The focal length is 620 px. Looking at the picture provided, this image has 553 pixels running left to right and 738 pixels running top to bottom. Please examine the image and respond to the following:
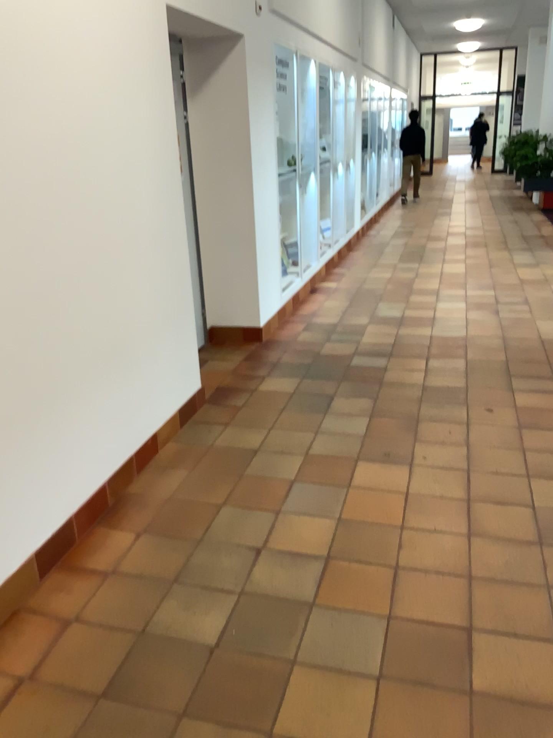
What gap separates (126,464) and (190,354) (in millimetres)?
906

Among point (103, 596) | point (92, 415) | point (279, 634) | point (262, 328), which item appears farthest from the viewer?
point (262, 328)

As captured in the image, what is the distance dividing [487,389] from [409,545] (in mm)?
1595

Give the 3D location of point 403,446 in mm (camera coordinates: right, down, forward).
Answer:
(633, 425, 3047)

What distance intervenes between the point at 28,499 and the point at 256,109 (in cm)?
309

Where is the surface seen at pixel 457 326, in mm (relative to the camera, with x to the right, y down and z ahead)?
(1424, -274, 4801)

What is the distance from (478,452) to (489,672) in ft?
4.32

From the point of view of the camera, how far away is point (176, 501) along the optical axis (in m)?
2.68

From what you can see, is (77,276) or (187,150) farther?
(187,150)

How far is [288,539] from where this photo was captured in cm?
239

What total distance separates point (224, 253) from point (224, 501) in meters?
2.39

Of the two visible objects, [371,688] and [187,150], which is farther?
[187,150]

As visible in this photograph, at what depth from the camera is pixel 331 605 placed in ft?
6.71

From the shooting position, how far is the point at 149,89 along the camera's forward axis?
2869 millimetres

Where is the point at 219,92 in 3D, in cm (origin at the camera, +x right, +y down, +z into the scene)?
(-38, -182, 418)

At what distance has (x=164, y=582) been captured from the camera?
219 centimetres

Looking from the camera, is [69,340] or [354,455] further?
[354,455]

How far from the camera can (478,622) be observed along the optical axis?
195 centimetres

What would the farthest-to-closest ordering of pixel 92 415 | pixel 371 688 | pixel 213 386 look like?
1. pixel 213 386
2. pixel 92 415
3. pixel 371 688

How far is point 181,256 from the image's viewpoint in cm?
342

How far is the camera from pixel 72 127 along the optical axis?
2285 mm

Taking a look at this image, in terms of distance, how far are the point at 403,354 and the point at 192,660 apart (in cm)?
284

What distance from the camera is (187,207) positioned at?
12.5ft
